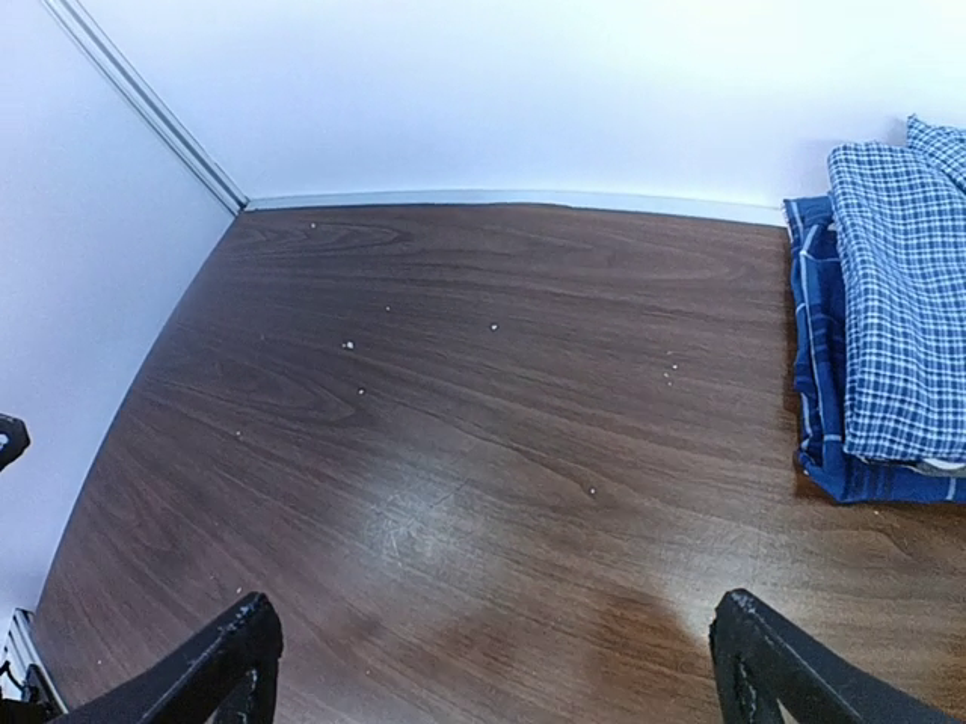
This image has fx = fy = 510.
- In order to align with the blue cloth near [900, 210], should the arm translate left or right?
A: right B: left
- A
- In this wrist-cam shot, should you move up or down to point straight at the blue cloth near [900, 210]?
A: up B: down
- A
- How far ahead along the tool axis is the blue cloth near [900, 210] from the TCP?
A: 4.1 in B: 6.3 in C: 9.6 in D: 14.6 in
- B
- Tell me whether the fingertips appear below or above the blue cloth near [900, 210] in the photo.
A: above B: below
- B
